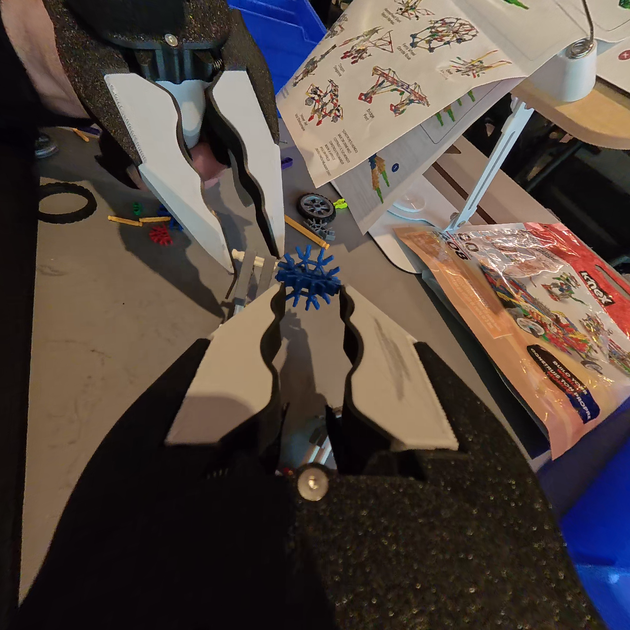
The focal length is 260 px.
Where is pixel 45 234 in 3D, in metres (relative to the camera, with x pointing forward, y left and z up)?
(0.206, 0.210, 0.063)

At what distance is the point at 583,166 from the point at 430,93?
4.399ft

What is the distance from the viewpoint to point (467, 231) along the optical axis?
1.146 feet

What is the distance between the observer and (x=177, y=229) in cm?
24.0

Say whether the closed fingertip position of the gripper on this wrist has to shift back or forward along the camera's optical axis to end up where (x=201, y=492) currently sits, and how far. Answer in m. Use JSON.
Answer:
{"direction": "back", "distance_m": 0.103}

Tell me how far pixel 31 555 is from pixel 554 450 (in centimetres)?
31.2

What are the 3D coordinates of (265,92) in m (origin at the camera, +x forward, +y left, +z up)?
(0.151, 0.028, 0.127)

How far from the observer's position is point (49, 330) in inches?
6.72

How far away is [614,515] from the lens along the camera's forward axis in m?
0.159

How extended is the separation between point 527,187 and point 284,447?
1.516 meters

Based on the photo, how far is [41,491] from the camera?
131 mm

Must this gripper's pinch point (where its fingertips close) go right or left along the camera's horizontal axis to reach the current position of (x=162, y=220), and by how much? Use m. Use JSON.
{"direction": "left", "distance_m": 0.138}

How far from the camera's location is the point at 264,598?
3.8 centimetres

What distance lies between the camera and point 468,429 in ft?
0.216

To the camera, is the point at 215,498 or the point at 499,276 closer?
the point at 215,498

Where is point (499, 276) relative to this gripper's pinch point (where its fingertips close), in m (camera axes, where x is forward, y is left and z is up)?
(0.159, -0.217, 0.030)

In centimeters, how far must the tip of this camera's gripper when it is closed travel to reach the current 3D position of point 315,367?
7.4

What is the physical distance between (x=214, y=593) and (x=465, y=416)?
0.063 metres

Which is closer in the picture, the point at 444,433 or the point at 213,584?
the point at 213,584

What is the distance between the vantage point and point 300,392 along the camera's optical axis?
0.189m

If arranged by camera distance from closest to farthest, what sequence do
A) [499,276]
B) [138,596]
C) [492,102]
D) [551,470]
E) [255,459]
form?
[138,596] → [255,459] → [492,102] → [551,470] → [499,276]

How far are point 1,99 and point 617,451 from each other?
55.1 centimetres

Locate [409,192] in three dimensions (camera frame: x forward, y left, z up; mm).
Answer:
(355, -127, 164)

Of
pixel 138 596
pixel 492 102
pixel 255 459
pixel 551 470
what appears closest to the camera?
pixel 138 596

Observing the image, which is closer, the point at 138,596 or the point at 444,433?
the point at 138,596

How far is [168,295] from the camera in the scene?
0.204 meters

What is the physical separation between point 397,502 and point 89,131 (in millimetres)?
414
